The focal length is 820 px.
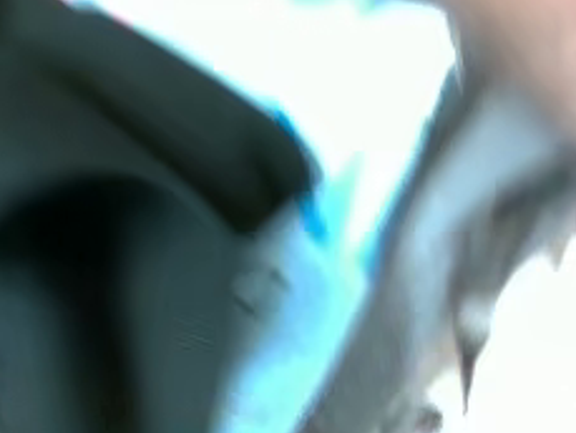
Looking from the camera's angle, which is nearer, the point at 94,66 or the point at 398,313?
the point at 398,313

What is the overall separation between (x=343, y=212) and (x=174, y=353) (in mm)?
59

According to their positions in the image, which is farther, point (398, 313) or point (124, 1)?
point (124, 1)

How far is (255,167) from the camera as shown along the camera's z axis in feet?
0.772

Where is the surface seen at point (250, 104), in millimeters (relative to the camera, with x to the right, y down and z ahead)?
(-12, -33, 242)

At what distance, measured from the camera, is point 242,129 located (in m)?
0.240

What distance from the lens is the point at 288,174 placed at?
0.759 ft

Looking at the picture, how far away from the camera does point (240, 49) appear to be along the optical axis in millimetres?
253

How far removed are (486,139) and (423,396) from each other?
7.9 centimetres

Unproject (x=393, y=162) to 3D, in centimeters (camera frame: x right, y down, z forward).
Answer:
(2.6, -1.4, 22.3)

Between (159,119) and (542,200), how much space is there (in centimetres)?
11.2

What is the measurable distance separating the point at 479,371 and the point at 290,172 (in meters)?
0.084

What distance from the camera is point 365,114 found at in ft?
0.748

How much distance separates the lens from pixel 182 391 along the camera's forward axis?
224mm

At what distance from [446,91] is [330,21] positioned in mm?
42

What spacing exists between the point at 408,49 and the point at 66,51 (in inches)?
4.33

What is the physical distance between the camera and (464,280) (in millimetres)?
256

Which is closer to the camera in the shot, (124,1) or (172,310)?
(172,310)

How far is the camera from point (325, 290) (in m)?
0.230

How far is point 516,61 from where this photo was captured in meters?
0.330

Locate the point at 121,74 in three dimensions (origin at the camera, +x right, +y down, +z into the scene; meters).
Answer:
(-0.053, -0.046, 0.257)
